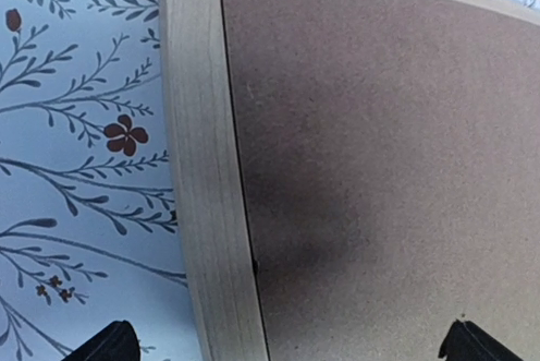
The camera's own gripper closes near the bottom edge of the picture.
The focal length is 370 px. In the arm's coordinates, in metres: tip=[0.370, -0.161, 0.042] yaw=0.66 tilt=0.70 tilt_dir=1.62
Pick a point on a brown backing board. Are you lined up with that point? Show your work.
Brown backing board: pixel (418, 131)
Spot straight below the gripper: (261, 323)
Error right in the image ≈ 0.071 m
Error up in the image ≈ 0.070 m
Image right, in the arm's axes = (cos(yaw), sin(yaw)) = (cos(0.66), sin(0.66)) = (0.790, 0.613)
Image up, in the arm's axes = (-sin(yaw), cos(yaw)) = (-0.613, 0.790)
Move = error right * image right + error up * image up = 0.071 * (0.790, 0.613) + 0.070 * (-0.613, 0.790) = (0.013, 0.099) m
New position = tip + move = (0.370, -0.161) + (0.013, 0.099) = (0.383, -0.062) m
Length of the move = sqrt(0.013^2 + 0.099^2) = 0.100 m
Lined up (within 0.02 m)? 0.100 >= 0.02, so no
